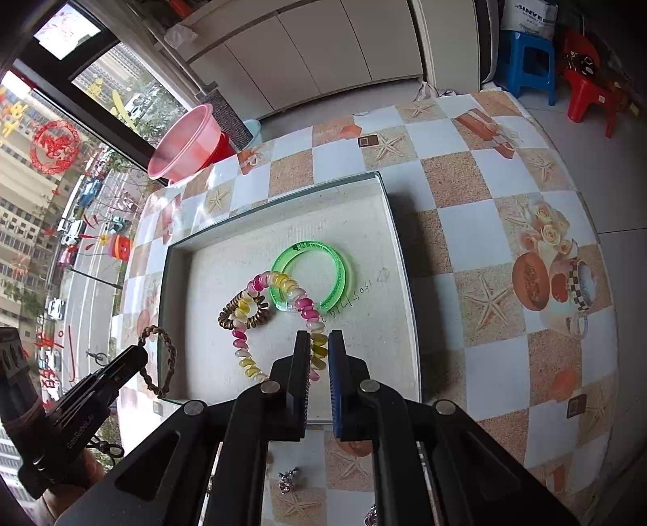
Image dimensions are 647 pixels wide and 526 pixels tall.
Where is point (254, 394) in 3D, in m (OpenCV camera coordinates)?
(-0.020, 0.038, 0.073)

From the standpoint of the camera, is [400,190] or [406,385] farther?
[400,190]

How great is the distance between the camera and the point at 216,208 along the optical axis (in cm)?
34.2

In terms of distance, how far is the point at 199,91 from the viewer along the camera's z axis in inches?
36.15

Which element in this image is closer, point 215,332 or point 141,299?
point 215,332

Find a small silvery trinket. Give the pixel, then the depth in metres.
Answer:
(289, 480), 0.182 metres

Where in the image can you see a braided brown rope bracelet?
(160,360)

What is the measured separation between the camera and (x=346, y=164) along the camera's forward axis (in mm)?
275

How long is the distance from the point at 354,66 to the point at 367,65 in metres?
0.07

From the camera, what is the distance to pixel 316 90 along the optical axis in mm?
1074

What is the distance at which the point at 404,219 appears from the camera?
228 mm

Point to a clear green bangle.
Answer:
(311, 279)

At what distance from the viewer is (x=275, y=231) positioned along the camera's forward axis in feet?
0.91

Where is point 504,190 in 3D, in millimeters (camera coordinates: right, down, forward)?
(191, -88, 189)

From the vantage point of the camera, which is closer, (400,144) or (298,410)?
(298,410)

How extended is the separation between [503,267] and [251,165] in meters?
0.35

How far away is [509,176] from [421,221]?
4.76 inches

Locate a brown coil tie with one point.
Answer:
[260, 315]

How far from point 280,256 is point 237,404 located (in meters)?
0.19

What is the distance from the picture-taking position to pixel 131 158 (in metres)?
0.81

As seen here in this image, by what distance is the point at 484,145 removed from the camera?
209mm

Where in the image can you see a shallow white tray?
(364, 352)
